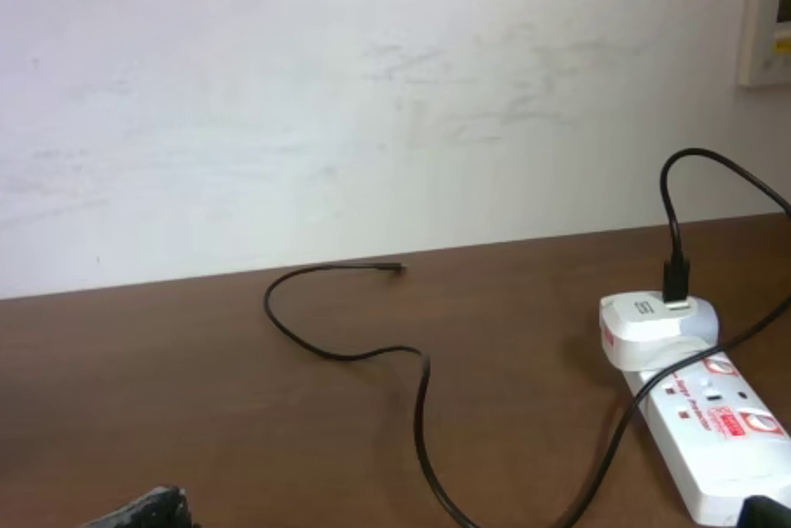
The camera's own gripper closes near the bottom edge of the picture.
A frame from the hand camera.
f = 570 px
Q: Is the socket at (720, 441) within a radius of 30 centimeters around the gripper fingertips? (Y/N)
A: Y.
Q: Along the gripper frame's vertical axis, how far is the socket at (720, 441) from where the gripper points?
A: Down by 11.7 centimeters.
